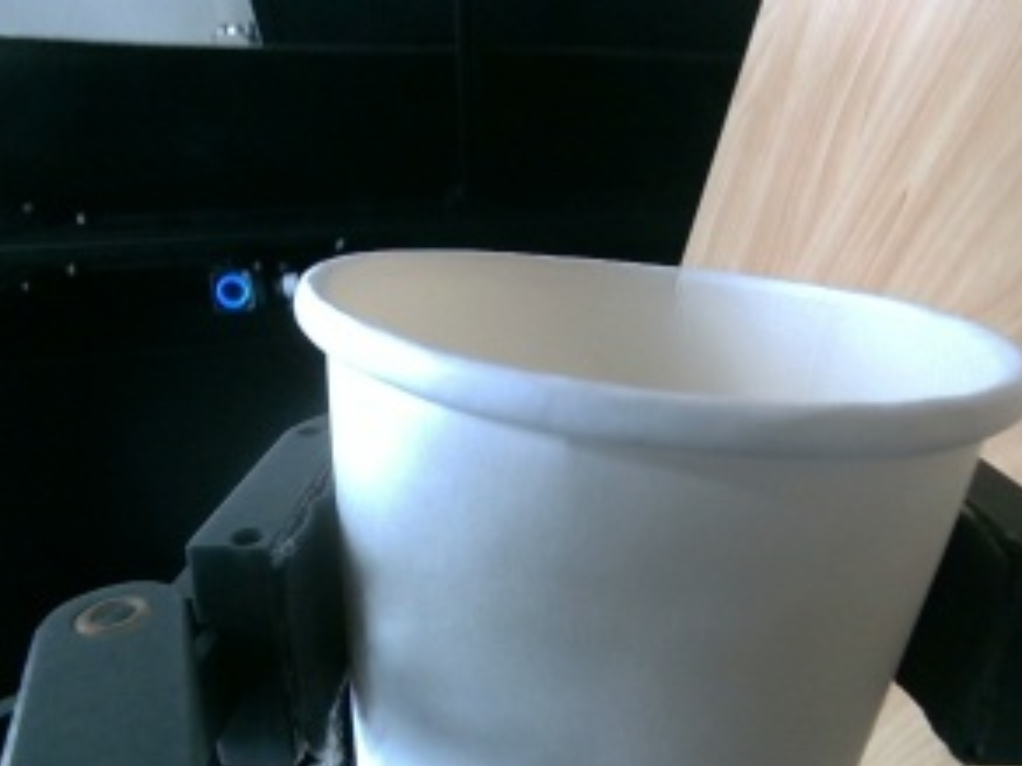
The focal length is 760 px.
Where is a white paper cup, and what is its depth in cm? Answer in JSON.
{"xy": [656, 449], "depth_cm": 5.3}
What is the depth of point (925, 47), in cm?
29.3
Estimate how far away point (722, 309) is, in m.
0.124
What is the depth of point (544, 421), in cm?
5.3
